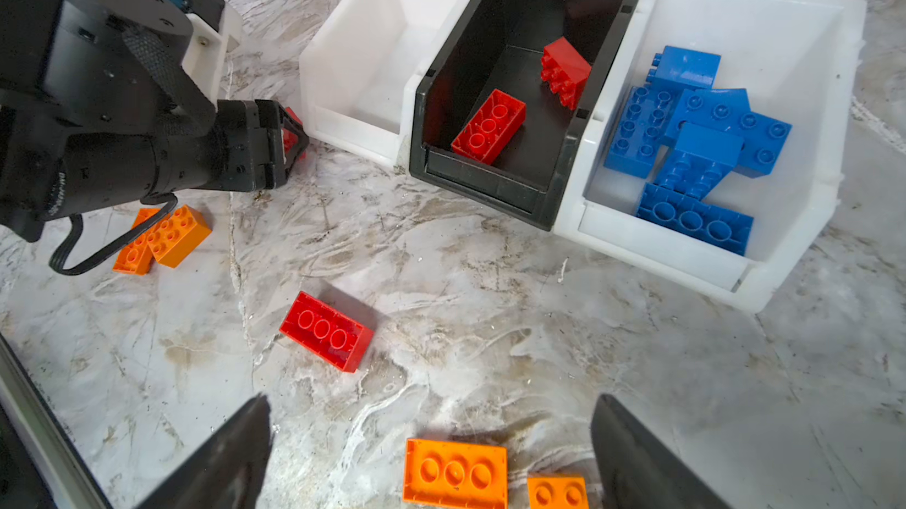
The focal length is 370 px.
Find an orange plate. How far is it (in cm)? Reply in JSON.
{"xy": [133, 260], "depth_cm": 36.3}
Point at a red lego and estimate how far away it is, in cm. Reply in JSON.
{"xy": [566, 70], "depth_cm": 30.3}
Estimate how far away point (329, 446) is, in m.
0.26
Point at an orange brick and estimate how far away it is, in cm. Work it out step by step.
Location: (456, 475)
Edges: (405, 471), (506, 482)
Size in pixels = √((506 − 405)² + (482 − 471)²) = 102 px
Physical size ≈ 6.3 cm
Distance = focal length × physical size / size in pixels = 370 × 6.3 / 102 = 22.9 cm
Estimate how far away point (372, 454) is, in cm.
25.4
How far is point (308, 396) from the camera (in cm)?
28.0
